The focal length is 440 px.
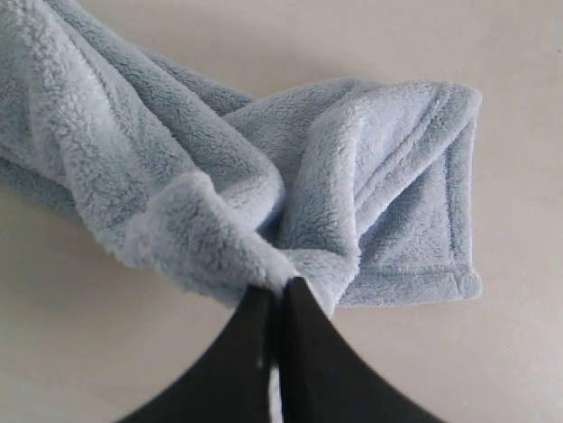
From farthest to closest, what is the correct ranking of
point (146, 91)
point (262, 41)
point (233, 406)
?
point (262, 41)
point (146, 91)
point (233, 406)

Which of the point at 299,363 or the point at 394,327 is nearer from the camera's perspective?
the point at 299,363

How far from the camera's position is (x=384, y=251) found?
0.255m

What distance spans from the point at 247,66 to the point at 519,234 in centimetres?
21.9

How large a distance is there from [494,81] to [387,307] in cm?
17.9

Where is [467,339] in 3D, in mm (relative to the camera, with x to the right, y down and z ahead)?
(122, 83, 297)

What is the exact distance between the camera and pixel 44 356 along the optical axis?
0.238 metres

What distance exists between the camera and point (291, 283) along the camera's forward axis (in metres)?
0.112

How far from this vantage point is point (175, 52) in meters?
0.261

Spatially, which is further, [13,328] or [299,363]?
[13,328]

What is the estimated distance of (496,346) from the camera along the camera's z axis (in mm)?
302

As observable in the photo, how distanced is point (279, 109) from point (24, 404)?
20.3 cm

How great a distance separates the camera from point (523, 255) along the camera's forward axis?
31.4 cm

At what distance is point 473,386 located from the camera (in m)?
0.294

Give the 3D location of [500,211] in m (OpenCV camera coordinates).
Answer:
(0.152, 0.000, 0.312)

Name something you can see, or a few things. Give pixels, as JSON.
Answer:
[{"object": "towel", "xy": [175, 156]}]

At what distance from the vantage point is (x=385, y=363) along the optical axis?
0.280 meters

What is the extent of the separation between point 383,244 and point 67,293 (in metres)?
0.176
